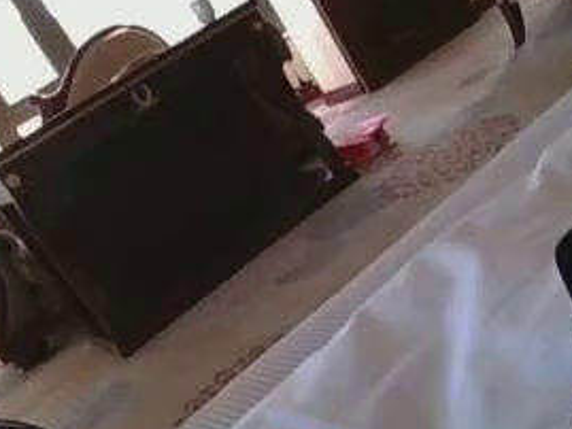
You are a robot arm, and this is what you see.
The distance from the camera to the point at <24, 215> is 282 cm.
The distance from the camera to the dark wooden cabinet at pixel <169, 168> is 320 cm.
In this image, the depth of the point at <360, 52> is roughly 486 cm.
